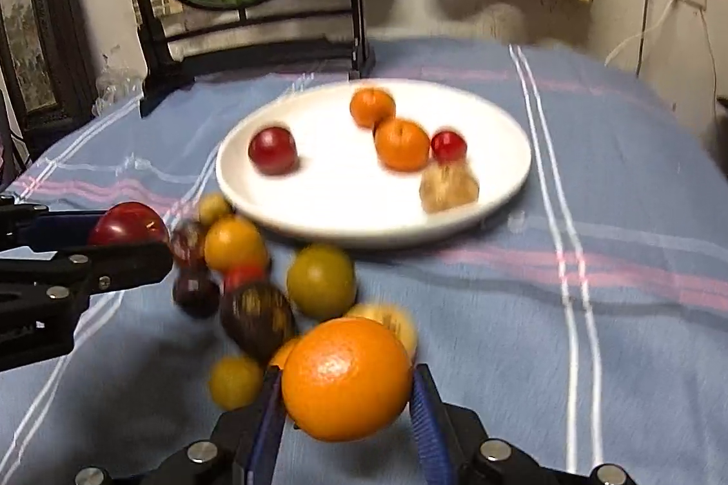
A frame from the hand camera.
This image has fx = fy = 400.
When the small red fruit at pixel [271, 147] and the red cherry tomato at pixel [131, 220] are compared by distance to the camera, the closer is the red cherry tomato.
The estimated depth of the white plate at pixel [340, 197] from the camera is 296 mm.
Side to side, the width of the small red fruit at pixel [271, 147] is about 39 mm.
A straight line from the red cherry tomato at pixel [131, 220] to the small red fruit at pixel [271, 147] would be 171 mm long.
